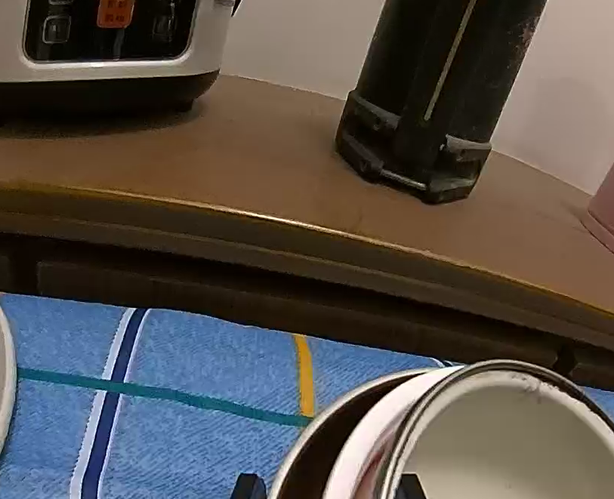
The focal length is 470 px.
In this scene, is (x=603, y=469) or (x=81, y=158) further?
(x=81, y=158)

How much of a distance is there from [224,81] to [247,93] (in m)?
0.05

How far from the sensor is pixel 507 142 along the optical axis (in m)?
0.61

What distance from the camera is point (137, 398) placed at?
0.530ft

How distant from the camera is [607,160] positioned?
62.1cm

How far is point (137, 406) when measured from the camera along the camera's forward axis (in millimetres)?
158

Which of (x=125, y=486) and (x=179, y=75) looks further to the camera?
(x=179, y=75)

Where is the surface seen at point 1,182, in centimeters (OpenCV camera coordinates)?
(-15.3, -4.4, 19.9)

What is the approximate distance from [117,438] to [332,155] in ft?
0.83

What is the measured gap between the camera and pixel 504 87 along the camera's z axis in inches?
11.57

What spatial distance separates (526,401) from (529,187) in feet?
1.45

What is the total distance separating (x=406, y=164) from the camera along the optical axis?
0.30 metres

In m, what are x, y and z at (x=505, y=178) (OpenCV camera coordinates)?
(0.215, -0.088, 0.478)

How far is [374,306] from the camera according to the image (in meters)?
0.25

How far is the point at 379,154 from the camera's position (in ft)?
1.01

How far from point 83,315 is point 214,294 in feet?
0.23

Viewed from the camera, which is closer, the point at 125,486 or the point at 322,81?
the point at 125,486

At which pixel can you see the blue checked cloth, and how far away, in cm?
(168,423), 15.5 cm
